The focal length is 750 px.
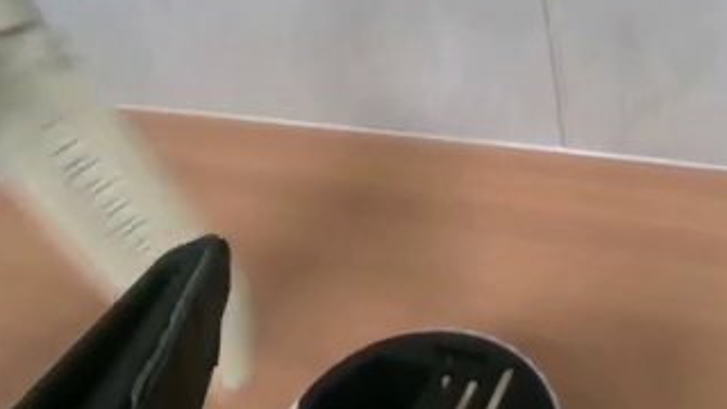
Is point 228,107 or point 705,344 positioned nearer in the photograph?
point 705,344

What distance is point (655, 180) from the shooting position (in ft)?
2.439

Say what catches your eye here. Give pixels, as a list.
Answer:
- utensil (71, 151)

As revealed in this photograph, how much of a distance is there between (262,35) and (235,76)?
0.104m

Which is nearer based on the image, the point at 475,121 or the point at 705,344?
the point at 705,344

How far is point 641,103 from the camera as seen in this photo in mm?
725

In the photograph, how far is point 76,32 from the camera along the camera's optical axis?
3.808 ft

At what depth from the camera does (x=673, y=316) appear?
598 mm

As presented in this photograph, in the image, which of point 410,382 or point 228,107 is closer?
point 410,382

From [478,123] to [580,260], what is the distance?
0.240m

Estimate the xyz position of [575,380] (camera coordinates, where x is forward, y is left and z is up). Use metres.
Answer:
(0.581, -0.174, -0.144)

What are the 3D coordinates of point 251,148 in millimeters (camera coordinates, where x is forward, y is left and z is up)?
(1038, 149, 73)

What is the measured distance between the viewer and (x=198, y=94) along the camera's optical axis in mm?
1113

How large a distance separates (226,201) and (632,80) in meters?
0.512

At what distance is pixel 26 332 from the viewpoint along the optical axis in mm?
866

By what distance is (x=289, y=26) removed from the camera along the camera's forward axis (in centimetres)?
92.1

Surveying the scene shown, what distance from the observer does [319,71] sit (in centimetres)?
94.5

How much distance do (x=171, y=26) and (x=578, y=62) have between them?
56.0 cm
